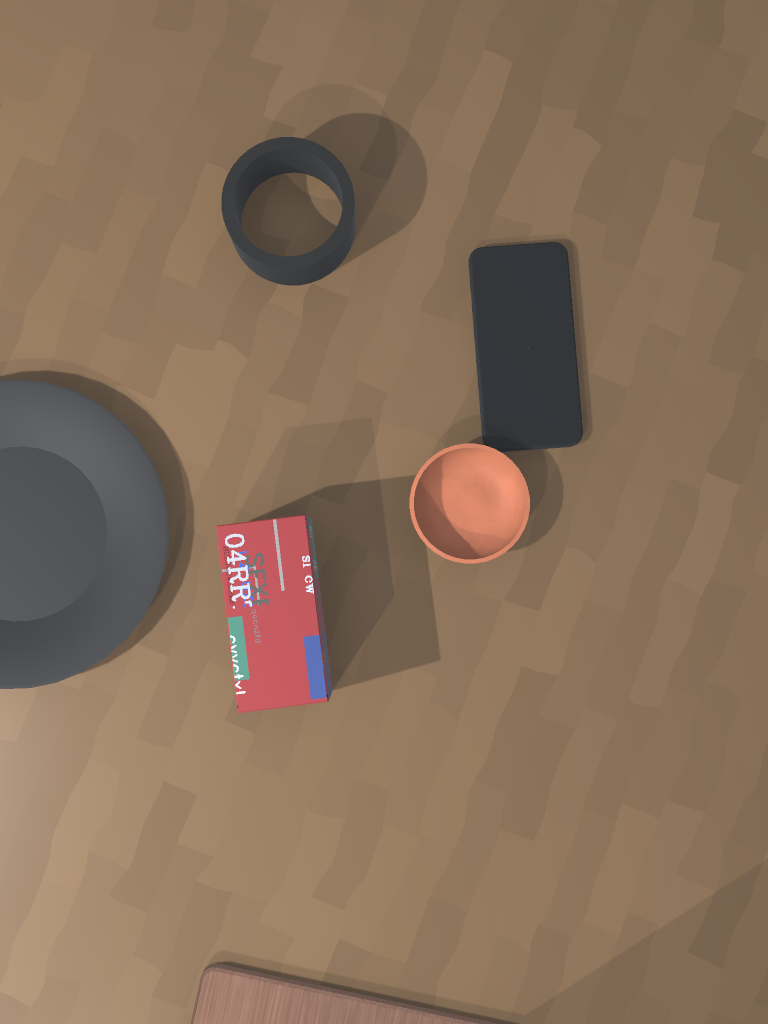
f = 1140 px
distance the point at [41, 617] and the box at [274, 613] 7.3 inches
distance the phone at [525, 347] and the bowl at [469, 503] 4.7 inches
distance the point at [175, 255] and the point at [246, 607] 10.7 inches
